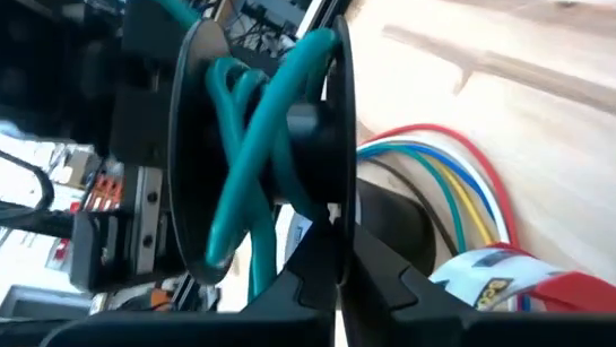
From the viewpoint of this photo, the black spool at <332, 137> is 0.100 metres away.
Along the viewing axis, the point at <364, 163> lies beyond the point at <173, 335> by 0.358 metres.
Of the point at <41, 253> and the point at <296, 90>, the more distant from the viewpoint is the point at <41, 253>.
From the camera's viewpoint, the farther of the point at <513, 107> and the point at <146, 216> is the point at <513, 107>.
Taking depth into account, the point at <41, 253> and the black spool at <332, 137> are 4.763 metres apart.
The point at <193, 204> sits 0.092 metres from the camera.
